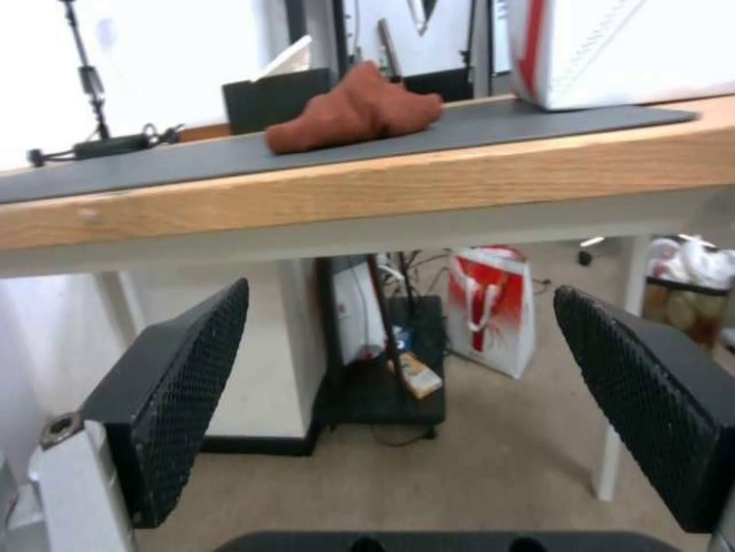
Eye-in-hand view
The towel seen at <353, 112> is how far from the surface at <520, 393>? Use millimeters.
about 1141 millimeters
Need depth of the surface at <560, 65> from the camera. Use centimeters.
about 32.9 centimeters
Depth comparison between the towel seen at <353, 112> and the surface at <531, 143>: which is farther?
the towel seen at <353, 112>
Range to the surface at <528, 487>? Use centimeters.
about 98.0 centimeters
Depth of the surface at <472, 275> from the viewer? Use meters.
about 1.353 meters
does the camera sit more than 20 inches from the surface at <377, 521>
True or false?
true
